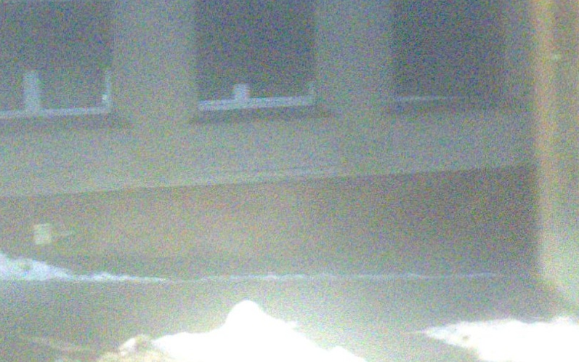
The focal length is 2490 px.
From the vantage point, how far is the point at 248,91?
32.0m

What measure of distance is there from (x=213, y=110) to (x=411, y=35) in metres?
3.07

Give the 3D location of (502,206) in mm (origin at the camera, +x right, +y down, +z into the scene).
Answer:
(2825, 337, 33330)

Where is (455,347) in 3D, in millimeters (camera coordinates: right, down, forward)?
(1061, 1065, 16064)

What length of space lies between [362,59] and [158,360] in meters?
17.5

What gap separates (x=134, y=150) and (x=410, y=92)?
158 inches

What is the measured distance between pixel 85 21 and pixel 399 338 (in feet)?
47.0

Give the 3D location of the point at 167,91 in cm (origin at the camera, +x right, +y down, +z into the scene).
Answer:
(-153, -112, 3122)

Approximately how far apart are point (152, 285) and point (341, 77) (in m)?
5.15

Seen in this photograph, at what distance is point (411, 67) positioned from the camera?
3263 cm

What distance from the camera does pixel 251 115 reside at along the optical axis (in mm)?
31733

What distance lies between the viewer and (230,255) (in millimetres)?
31587

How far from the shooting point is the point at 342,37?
1273 inches

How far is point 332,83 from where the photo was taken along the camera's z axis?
107ft

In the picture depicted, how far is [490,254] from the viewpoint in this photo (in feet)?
110

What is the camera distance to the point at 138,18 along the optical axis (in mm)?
31001

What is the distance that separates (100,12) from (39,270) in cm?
394

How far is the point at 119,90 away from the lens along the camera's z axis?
3132cm
